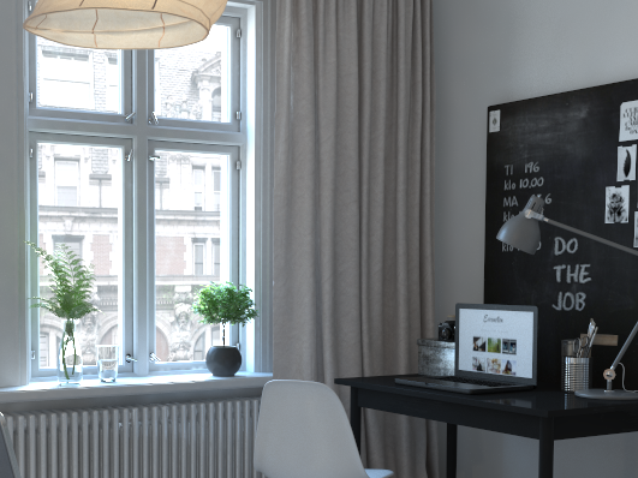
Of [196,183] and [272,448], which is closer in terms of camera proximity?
[272,448]

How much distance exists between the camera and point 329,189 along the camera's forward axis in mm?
4561

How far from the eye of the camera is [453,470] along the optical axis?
4.61 m

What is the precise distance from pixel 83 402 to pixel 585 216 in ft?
6.93

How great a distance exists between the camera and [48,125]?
4.23 m

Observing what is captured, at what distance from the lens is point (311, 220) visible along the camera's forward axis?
453cm

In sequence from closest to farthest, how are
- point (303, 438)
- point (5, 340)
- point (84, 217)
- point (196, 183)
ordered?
1. point (303, 438)
2. point (5, 340)
3. point (84, 217)
4. point (196, 183)

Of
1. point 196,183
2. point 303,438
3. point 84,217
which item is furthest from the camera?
point 196,183

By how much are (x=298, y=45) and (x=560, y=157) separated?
3.84ft

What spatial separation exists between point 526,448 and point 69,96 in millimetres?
2407

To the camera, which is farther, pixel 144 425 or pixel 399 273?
pixel 399 273

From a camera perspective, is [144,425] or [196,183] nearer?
[144,425]

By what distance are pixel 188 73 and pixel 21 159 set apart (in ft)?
3.00

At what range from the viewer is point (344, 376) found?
462 centimetres

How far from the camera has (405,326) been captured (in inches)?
186

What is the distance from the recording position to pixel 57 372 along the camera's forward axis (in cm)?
407

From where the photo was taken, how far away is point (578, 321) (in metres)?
4.26

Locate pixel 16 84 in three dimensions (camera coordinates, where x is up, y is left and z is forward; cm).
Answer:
(59, 116, 406)

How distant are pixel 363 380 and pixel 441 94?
149cm

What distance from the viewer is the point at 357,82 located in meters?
4.68

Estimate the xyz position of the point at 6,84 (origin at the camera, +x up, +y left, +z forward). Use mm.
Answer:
(588, 1189, 4042)

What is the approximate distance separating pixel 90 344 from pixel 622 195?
2173 mm

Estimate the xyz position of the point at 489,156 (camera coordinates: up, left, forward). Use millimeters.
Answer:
(348, -727, 4704)
